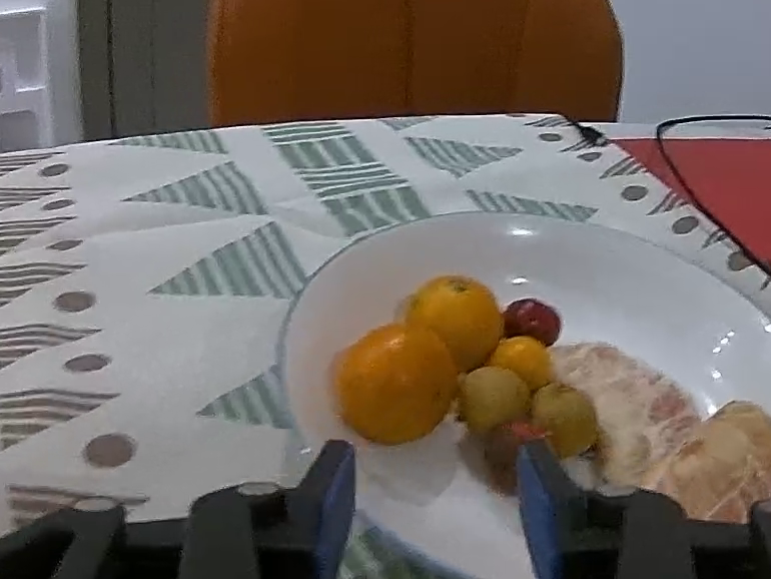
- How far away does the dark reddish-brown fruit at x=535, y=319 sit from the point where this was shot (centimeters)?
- The distance from the camera to the dark reddish-brown fruit at x=535, y=319 is 30.0 cm.
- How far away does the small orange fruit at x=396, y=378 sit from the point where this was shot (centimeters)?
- The distance from the camera to the small orange fruit at x=396, y=378 is 24.4 cm.
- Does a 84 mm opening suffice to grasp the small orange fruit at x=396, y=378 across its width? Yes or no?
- Yes
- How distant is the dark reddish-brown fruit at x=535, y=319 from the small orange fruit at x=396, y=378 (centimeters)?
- The segment joining the small orange fruit at x=396, y=378 and the dark reddish-brown fruit at x=535, y=319 has a length of 7.9 cm.
